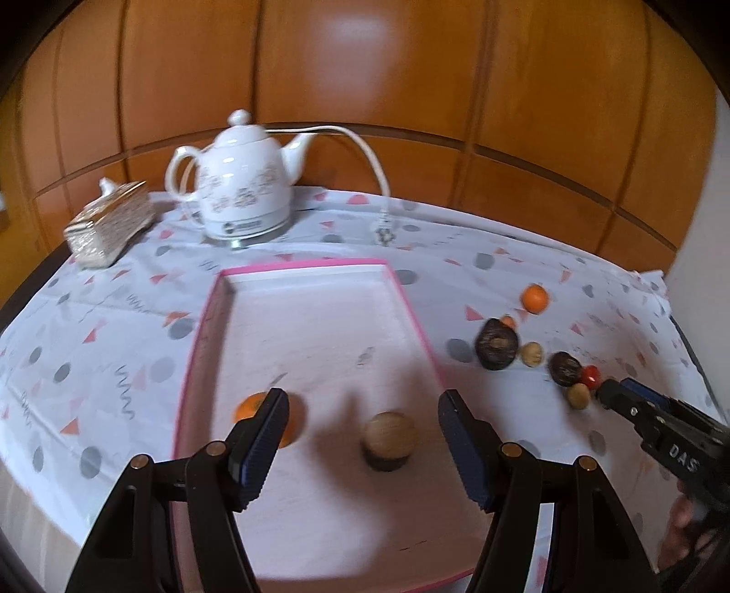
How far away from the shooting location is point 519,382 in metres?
0.240

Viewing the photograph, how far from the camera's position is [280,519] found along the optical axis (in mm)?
138

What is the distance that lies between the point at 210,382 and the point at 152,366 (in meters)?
0.076

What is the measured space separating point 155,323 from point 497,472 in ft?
1.080

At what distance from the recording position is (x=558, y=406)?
0.221 m

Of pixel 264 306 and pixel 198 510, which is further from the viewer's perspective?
pixel 264 306

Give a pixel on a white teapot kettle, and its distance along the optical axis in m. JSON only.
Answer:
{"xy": [242, 182], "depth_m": 0.315}

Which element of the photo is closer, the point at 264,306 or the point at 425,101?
the point at 264,306

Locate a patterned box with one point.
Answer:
(109,223)

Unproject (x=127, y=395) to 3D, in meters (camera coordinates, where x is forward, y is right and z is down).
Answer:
(0.183, -0.216, 0.072)

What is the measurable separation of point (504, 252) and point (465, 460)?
0.447 meters

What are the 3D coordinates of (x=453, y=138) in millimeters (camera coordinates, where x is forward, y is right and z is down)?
(394, 157, -309)

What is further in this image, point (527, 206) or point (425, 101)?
point (527, 206)

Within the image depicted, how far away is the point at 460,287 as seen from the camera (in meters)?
0.340

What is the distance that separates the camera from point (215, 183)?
30.7 centimetres

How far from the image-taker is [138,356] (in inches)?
8.53

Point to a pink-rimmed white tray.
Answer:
(413,314)

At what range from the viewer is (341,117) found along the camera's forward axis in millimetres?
386

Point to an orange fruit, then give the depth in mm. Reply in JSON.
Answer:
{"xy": [297, 419], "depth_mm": 194}

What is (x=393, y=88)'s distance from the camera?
1.122ft

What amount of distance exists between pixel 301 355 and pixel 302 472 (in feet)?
0.339
